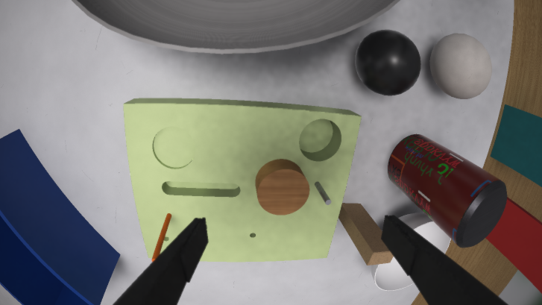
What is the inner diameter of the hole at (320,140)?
38 millimeters.
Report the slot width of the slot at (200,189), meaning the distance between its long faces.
13 millimeters.
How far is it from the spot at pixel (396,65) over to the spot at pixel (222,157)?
152 millimeters.
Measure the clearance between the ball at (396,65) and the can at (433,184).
62 millimeters.
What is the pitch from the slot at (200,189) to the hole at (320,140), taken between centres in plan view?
110 millimeters.
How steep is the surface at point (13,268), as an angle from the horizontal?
90 degrees.
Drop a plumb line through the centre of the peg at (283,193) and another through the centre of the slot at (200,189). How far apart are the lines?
69 millimeters.
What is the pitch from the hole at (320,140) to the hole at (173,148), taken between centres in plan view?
121 millimeters.
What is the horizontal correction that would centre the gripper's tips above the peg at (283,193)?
19 millimeters.
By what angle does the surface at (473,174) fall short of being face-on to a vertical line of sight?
90 degrees.
